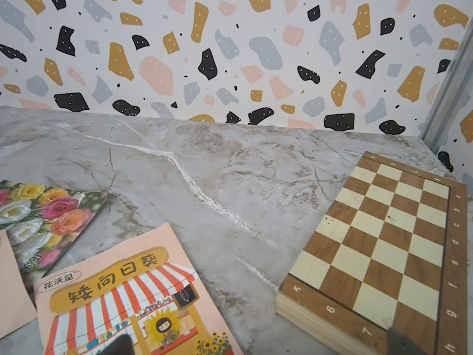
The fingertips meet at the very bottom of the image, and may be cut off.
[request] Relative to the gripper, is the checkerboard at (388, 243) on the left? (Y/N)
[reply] N.
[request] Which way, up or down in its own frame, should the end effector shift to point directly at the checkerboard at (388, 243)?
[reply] Down.
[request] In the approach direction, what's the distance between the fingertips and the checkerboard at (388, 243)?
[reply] About 12.5 cm.
